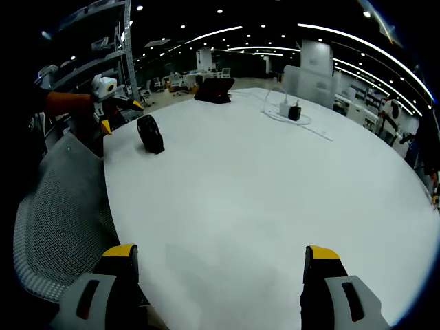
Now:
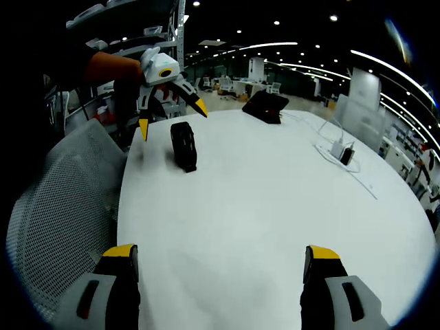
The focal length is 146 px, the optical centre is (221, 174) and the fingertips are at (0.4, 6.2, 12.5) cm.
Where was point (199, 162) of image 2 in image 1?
[165, 143]
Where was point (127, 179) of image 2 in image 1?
[109, 175]
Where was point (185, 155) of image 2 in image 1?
[153, 141]
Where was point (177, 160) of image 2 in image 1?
[146, 147]
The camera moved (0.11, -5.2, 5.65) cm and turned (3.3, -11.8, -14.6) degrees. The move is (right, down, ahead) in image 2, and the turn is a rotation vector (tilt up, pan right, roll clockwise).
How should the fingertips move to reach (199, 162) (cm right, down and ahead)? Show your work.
In image 1: (165, 143)
Lens distortion: too large to triangulate
Depth ≈ 30.8 cm
Right of the camera ≈ -4.9 cm
Down from the camera ≈ -2.6 cm
Offset = (right, down, depth) - fingertips = (-4.9, -2.6, 30.8) - (0.4, 6.2, 12.5) = (-5.3, -8.8, 18.3) cm
Would the fingertips close on that exact spot? no
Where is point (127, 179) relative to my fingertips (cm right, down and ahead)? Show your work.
In image 1: (109, 175)
Lens distortion: too large to triangulate
Depth ≈ 26.4 cm
Right of the camera ≈ -20.1 cm
Down from the camera ≈ 1.2 cm
Offset = (right, down, depth) - fingertips = (-20.1, 1.2, 26.4) - (0.4, 6.2, 12.5) = (-20.5, -5.0, 13.9) cm
Would the fingertips close on that exact spot? no
